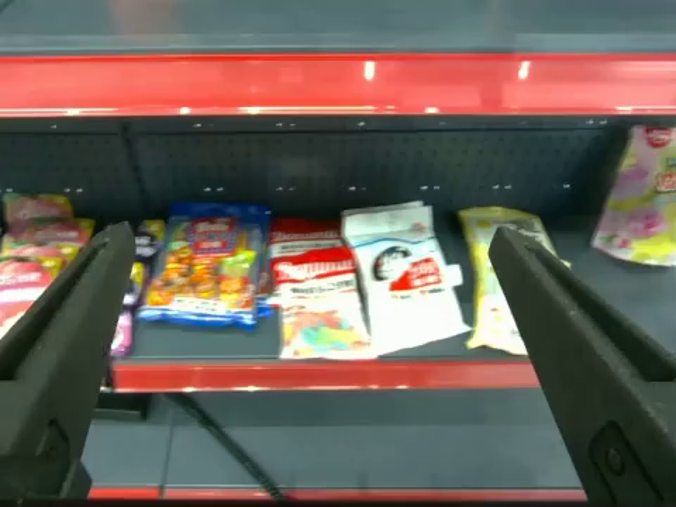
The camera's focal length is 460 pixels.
Can you estimate how wide the flat snack packets at pixel <200, 265> actually is (meters)? No need to be exact. Return JSON.
Answer:
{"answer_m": 0.17}
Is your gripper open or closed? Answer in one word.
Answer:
Open
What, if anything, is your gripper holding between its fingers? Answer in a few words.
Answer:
Nothing
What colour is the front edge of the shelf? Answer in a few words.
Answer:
Red
